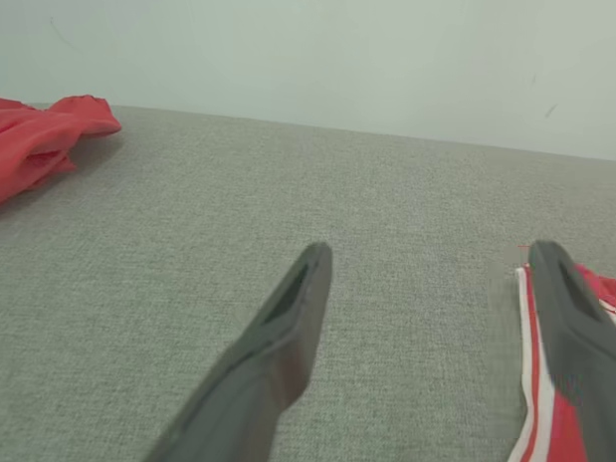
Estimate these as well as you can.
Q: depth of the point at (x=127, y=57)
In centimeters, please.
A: 63.3
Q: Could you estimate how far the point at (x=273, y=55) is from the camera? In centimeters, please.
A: 61.0
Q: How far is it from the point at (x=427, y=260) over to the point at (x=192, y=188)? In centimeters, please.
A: 16.4
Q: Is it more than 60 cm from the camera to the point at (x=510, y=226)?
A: No
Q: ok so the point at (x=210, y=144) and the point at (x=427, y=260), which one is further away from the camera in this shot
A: point at (x=210, y=144)
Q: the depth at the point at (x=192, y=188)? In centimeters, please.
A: 34.3
